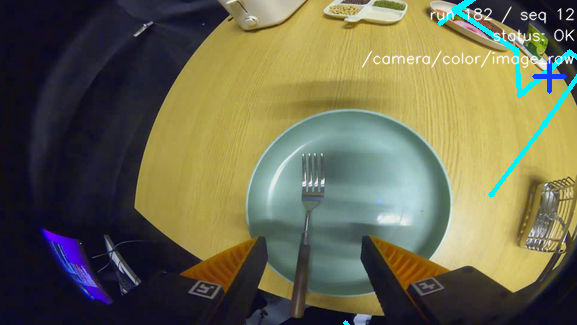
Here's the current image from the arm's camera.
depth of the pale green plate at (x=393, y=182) 0.17 meters
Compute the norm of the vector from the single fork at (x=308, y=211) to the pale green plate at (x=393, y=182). 0.10 meters
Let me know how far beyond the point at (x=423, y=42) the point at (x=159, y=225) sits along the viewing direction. 0.11 meters
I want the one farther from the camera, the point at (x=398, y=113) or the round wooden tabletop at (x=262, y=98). the round wooden tabletop at (x=262, y=98)
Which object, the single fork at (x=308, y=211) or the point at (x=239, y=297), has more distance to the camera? the single fork at (x=308, y=211)
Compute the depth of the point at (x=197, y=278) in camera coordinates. 0.08 meters
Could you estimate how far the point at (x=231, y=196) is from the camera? 0.25 meters
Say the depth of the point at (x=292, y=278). 0.16 meters
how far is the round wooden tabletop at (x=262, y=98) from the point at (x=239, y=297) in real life 0.28 meters
